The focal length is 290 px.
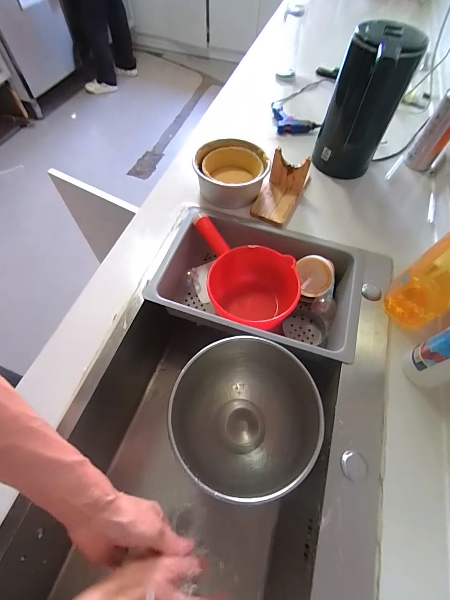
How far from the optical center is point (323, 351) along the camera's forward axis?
0.472m

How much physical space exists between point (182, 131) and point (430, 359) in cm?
224.2

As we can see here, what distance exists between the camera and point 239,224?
0.618m

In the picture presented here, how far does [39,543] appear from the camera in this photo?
47.2 cm

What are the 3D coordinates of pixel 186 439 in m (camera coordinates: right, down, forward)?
(-0.076, 0.280, 0.571)

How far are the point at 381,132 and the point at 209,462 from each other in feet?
2.615

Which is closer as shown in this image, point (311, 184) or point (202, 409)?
point (202, 409)

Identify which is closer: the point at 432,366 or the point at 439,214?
the point at 432,366

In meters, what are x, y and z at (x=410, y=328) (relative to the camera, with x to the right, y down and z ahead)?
(0.325, 0.050, 0.501)

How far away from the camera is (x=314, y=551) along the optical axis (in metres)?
0.355

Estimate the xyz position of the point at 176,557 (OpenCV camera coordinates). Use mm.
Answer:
(-59, 313, 347)

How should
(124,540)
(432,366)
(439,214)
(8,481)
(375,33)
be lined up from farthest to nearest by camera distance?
(439,214)
(375,33)
(432,366)
(124,540)
(8,481)

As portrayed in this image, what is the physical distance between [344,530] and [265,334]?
10.88 inches

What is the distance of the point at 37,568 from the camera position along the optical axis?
17.81 inches

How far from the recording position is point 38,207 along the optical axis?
198.1cm

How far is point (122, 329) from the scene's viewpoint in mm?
490

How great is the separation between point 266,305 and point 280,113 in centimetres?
58.3

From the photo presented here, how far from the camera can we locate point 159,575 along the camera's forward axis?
32.7 cm

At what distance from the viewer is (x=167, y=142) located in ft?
6.674

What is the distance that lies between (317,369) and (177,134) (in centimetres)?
211.6

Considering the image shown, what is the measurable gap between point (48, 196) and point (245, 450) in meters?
2.153

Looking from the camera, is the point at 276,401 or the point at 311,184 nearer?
the point at 276,401

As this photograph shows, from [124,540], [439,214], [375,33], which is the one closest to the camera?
[124,540]
